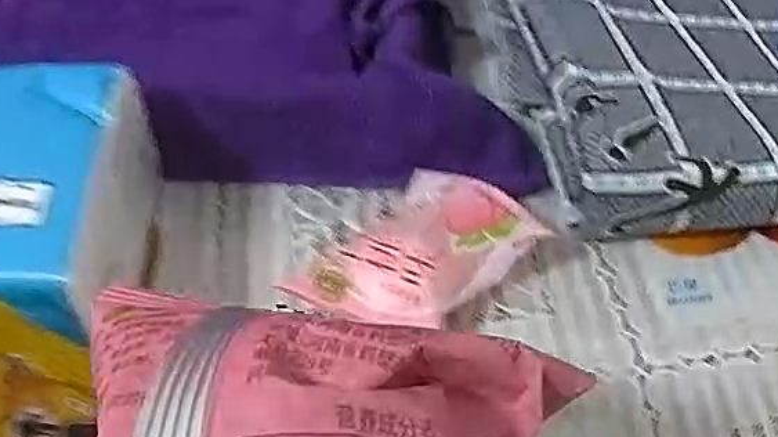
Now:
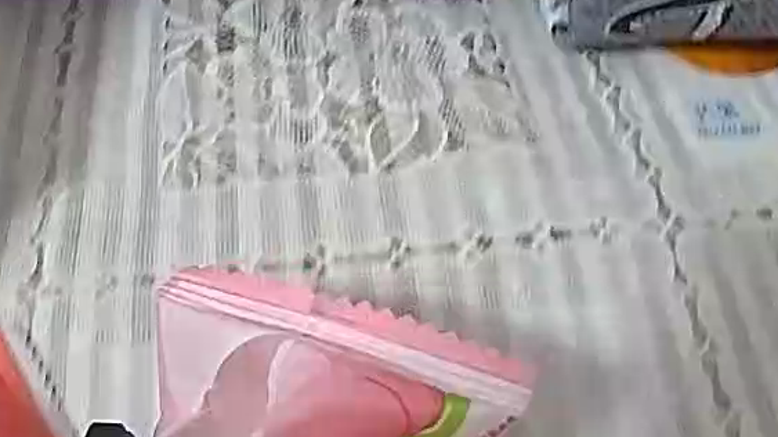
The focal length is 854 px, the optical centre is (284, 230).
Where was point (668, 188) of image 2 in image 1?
[642, 344]
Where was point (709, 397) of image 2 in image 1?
out of view
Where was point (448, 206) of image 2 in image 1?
hidden
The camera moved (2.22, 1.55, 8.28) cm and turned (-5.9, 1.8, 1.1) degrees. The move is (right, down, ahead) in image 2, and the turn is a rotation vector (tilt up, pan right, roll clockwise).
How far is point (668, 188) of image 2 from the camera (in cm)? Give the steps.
Same point in image 1: (642, 344)
Lens distortion: too large to triangulate
Depth by eye ≈ 16.0 cm
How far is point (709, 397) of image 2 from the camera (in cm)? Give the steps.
Same point in image 1: out of view, so can't triangulate
Depth by eye ≈ 13.3 cm
